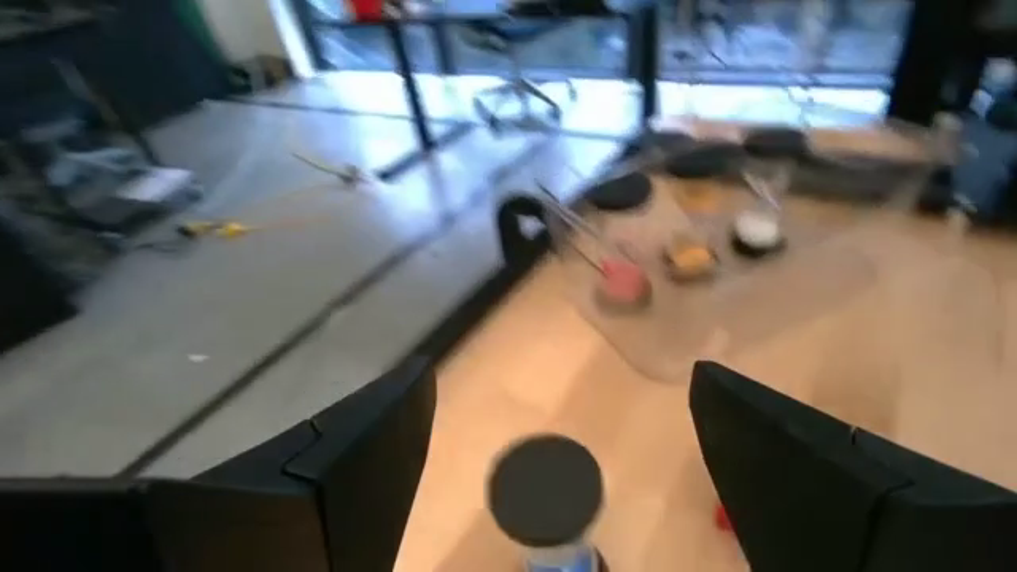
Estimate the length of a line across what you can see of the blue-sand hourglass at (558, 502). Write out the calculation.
Actual span ~ 4.4 cm
Endpoints: (488, 506), (602, 501)
Span in the image = sqrt((602 - 488)**2 + (506 - 501)**2) = 114 px
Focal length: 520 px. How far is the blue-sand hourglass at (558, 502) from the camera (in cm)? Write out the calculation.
Depth = focal length * actual span / span in the image = 520 * 4.4 / 114 = 20.1 cm
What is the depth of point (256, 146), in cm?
344.1
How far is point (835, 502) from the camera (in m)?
0.064
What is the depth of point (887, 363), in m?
0.338
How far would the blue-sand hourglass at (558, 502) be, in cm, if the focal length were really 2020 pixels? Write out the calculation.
Depth = focal length * actual span / span in the image = 2020 * 4.4 / 114 = 78.0 cm
